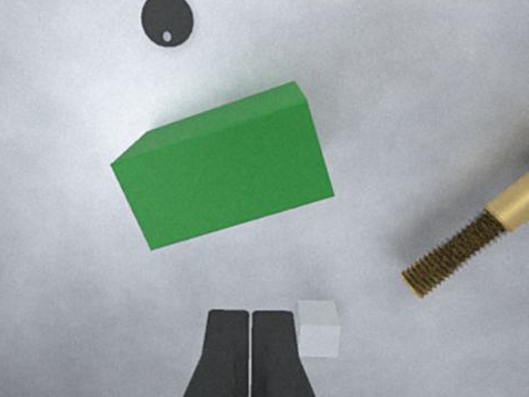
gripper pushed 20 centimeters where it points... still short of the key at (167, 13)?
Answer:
No
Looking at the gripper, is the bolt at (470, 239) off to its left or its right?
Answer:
Right
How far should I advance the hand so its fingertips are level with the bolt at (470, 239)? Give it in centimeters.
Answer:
10.2 centimeters
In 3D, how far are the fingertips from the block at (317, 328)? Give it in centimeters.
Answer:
13.7 centimeters
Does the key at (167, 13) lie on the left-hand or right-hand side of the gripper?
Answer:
Left
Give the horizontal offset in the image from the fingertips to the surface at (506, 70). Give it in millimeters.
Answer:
109 millimeters to the right
